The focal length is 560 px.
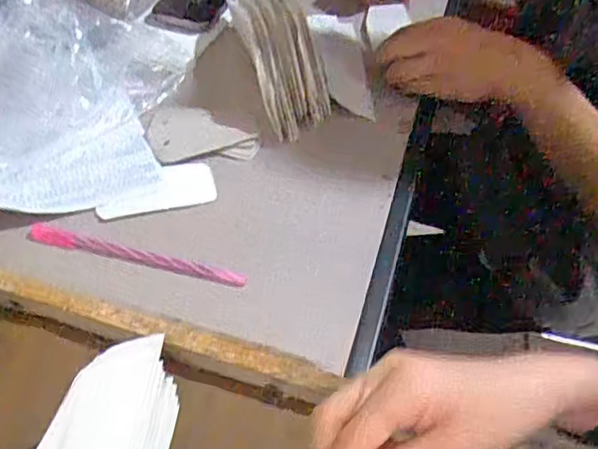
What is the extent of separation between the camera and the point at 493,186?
2.114 feet

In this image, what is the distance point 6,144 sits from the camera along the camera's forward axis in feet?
1.65

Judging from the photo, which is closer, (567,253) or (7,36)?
(7,36)

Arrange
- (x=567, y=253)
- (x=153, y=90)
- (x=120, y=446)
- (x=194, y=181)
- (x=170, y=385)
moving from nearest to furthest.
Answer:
1. (x=120, y=446)
2. (x=170, y=385)
3. (x=194, y=181)
4. (x=153, y=90)
5. (x=567, y=253)

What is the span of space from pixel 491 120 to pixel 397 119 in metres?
0.09

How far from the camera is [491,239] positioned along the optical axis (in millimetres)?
699

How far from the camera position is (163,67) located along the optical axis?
59.8 cm

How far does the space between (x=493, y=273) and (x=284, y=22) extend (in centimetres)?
40.3

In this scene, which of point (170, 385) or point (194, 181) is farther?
point (194, 181)

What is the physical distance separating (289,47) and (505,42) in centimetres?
21.9

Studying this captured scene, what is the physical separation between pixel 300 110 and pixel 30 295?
0.999 feet

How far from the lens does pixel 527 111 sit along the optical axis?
577 mm

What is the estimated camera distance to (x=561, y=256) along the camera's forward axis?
70.3 cm

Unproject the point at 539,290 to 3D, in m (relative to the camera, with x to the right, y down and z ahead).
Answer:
(0.311, 0.087, 0.733)

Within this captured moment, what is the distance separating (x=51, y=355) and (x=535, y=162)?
1.685 feet

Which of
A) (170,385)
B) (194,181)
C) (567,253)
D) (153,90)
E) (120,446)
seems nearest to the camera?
(120,446)

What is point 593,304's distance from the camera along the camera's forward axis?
72.8 centimetres

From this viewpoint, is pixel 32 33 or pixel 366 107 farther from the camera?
pixel 366 107

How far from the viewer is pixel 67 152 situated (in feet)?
1.67

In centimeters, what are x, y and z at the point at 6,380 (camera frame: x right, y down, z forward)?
(-20.8, 11.0, 37.8)

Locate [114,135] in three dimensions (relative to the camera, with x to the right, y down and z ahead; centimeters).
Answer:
(-17.6, -8.3, 53.3)

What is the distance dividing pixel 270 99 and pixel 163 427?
1.094 ft

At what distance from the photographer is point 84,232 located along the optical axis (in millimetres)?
448
